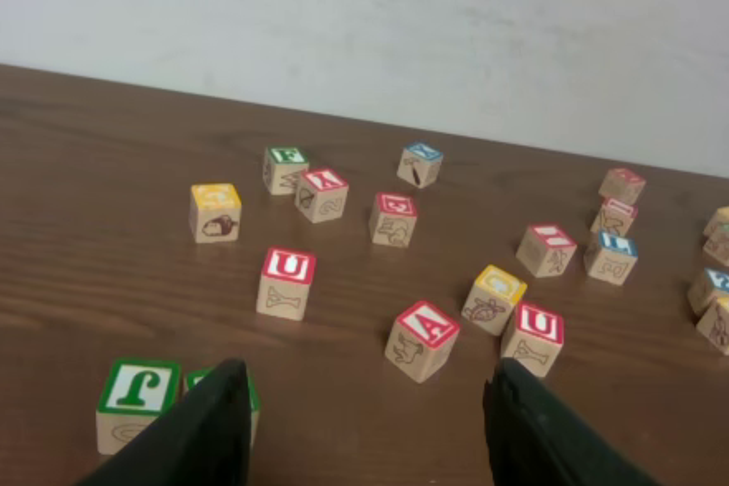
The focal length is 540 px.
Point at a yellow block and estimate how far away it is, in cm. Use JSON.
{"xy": [215, 212], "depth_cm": 37.4}
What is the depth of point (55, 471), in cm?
23.1
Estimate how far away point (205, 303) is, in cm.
33.3
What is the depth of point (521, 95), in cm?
63.6
